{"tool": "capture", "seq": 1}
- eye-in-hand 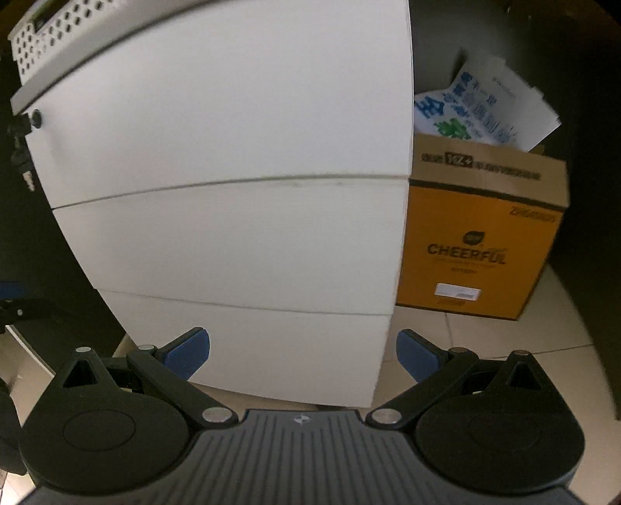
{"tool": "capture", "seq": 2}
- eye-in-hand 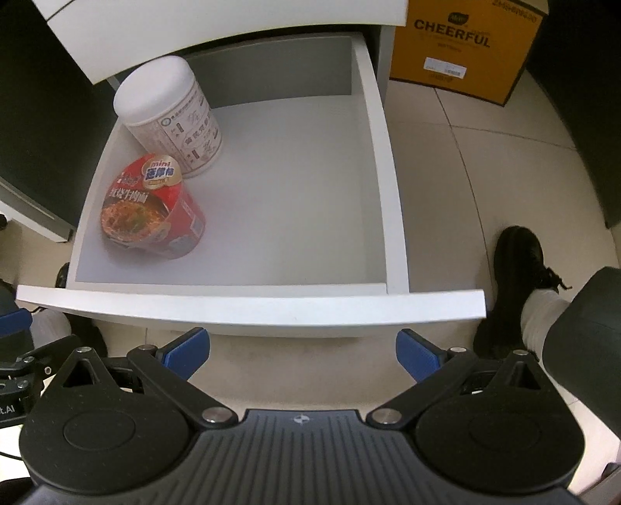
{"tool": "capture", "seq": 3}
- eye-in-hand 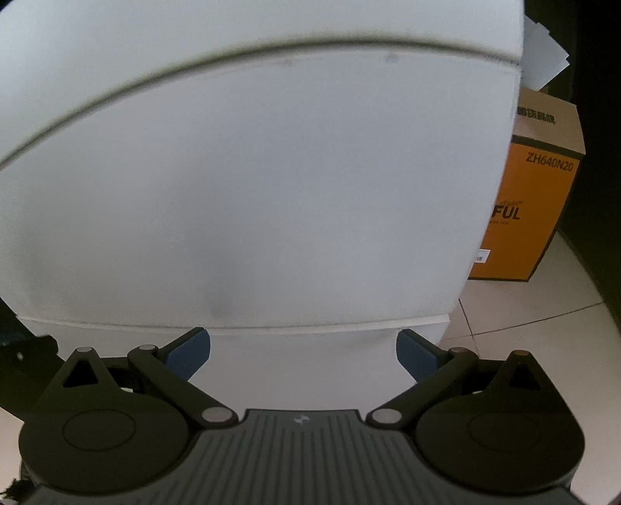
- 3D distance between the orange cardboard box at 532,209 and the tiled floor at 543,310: 224 mm.
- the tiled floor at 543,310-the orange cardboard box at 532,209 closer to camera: The orange cardboard box.
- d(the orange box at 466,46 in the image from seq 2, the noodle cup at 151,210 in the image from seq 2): 663 mm.
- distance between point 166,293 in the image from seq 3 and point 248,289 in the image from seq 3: 47 mm.
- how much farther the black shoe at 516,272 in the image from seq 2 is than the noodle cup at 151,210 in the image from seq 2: 110 mm.
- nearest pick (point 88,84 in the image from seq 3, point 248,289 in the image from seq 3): Point 88,84 in the image from seq 3.
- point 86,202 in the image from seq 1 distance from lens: 241 mm.
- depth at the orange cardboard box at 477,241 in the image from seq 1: 478 mm.
